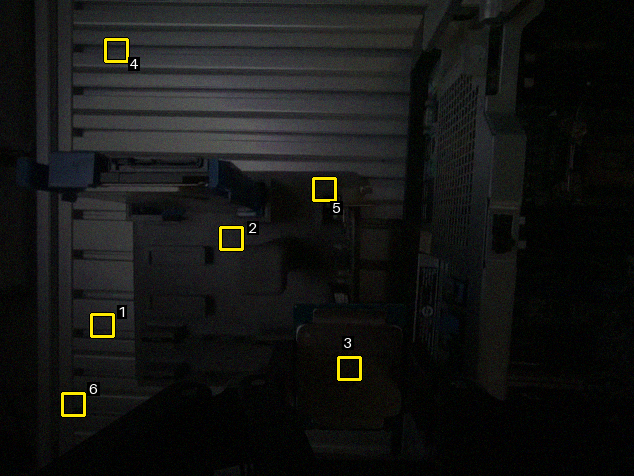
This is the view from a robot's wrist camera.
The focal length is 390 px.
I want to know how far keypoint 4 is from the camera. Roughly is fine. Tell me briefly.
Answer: 371 mm.
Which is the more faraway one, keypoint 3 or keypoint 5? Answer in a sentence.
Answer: It would be keypoint 5.
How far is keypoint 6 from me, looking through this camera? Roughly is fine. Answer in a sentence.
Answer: It's 391 mm away.
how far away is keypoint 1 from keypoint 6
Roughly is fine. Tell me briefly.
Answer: Roughly 88 mm.
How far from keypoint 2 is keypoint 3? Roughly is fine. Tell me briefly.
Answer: roughly 244 mm
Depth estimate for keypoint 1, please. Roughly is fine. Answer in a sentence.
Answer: The camera is 384 mm from keypoint 1.
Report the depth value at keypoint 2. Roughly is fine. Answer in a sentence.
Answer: That's 366 mm.
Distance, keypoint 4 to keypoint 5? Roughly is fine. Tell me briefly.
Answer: Estimated: 242 mm.
